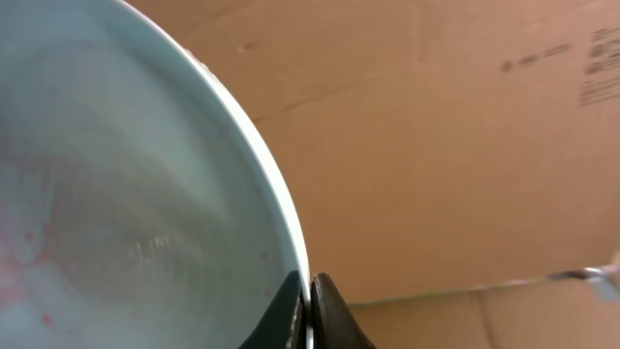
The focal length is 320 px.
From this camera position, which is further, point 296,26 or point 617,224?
point 617,224

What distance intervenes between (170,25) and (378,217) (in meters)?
0.38

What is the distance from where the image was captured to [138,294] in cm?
13.7

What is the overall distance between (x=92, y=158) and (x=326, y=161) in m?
0.34

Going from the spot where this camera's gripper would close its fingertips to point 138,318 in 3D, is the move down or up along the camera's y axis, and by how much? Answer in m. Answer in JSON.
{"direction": "down", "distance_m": 0.030}

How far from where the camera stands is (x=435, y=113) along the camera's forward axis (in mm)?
378

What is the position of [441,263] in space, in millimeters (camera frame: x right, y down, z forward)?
(237, 159, 553)

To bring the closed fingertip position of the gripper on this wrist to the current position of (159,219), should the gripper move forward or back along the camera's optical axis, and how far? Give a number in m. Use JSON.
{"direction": "forward", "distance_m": 0.025}

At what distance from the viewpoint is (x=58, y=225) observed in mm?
136

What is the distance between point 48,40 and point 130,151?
49mm

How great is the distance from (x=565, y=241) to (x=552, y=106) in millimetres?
262

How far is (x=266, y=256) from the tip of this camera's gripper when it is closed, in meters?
0.02

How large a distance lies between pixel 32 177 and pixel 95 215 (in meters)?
0.03

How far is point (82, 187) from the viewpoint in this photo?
129 millimetres

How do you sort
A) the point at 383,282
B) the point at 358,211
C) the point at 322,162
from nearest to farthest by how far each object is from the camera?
the point at 322,162 → the point at 358,211 → the point at 383,282

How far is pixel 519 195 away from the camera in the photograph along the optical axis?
44.0 centimetres

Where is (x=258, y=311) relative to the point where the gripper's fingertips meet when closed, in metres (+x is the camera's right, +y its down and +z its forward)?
(-0.017, 0.014, 0.017)

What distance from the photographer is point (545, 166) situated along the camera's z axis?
1.333ft

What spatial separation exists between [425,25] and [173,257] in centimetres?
32.0

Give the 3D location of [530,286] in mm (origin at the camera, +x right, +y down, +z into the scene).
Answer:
(411, 209, 574)

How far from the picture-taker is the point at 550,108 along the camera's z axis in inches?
14.06

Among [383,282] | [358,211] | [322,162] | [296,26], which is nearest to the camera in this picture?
[296,26]

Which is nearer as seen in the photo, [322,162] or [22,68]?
[22,68]

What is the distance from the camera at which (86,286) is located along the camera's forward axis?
0.465 ft

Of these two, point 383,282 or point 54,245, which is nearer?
point 54,245

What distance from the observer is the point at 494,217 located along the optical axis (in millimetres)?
472

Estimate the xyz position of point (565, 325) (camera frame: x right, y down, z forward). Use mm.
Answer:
(440, 259, 531)
